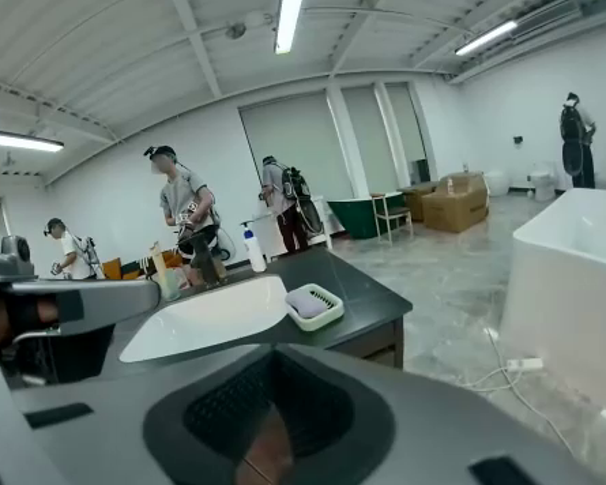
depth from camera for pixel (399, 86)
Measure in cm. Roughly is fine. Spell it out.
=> three hundred eighteen centimetres
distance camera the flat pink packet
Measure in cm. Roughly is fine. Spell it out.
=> no flat pink packet in view
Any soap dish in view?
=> yes
